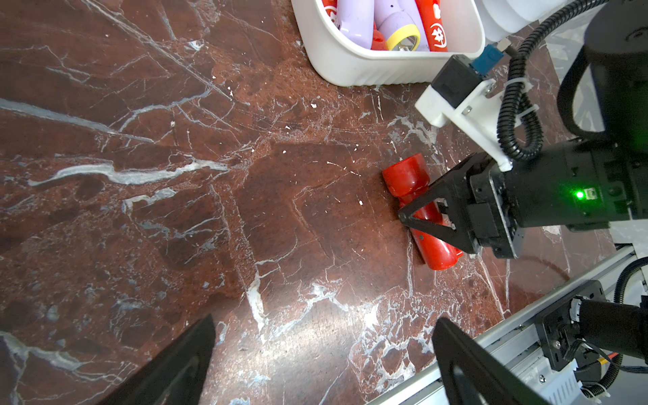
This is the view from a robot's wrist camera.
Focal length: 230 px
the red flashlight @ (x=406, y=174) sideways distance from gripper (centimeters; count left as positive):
-9.3
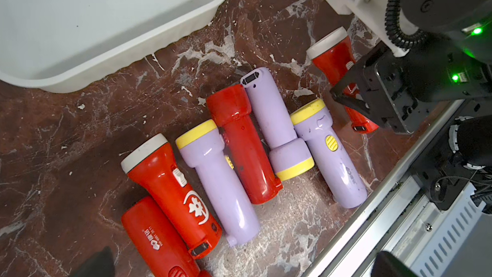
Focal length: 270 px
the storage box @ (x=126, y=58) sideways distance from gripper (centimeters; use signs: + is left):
11.4
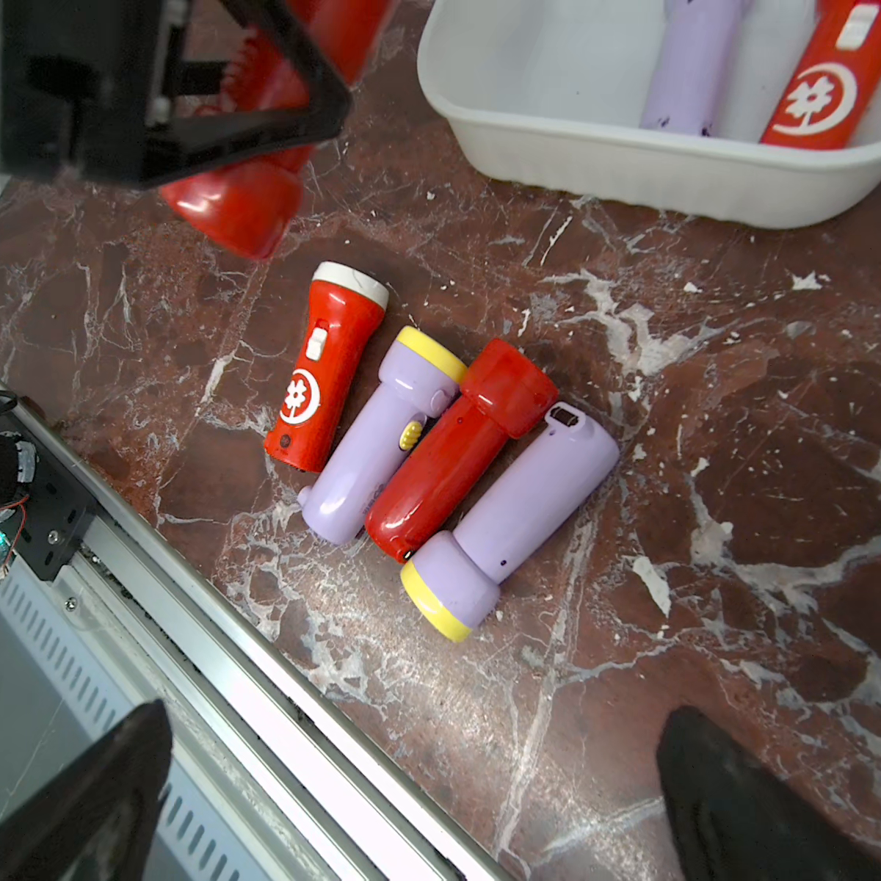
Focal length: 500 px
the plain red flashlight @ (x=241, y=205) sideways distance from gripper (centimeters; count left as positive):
6.0
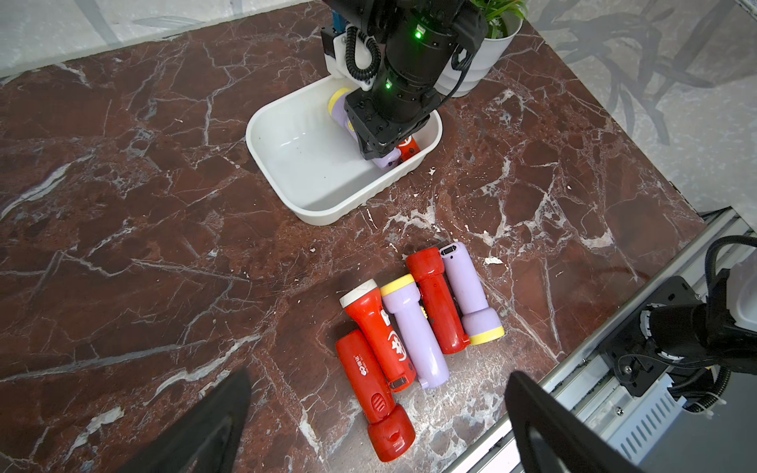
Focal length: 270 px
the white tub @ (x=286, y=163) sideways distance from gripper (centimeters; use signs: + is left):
13.1
